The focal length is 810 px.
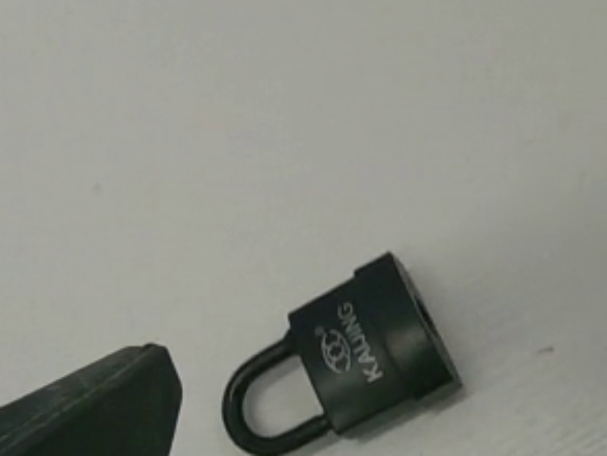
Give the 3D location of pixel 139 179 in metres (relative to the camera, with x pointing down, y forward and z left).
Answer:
(-0.022, 0.391, 0.074)

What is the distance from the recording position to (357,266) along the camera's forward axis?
1.097 ft

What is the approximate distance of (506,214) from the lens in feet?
1.050

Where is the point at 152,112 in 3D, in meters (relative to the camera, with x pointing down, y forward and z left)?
(-0.054, 0.405, 0.070)

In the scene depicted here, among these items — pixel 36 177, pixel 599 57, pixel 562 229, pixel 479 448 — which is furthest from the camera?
pixel 36 177

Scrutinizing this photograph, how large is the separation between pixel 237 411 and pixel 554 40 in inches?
8.05

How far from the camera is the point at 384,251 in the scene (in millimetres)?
332

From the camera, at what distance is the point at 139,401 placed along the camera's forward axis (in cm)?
14.0

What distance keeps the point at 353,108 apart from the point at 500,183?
3.07 inches

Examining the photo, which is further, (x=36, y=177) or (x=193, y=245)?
(x=36, y=177)

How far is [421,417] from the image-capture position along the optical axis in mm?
299

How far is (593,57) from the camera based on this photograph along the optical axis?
1.098ft

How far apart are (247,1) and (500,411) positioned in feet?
0.781

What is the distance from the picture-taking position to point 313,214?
1.153ft

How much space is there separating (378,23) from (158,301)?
0.524ft

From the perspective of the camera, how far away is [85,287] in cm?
37.7

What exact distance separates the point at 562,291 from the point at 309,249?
0.107m

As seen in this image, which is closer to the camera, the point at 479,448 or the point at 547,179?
the point at 479,448

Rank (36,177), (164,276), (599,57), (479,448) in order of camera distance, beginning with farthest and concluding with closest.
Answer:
(36,177) > (164,276) > (599,57) > (479,448)

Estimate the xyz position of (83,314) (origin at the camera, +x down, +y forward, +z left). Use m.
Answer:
(0.038, 0.372, 0.094)

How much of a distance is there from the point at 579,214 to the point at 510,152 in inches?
1.59

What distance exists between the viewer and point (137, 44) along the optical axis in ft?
1.397

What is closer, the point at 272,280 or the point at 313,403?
the point at 313,403
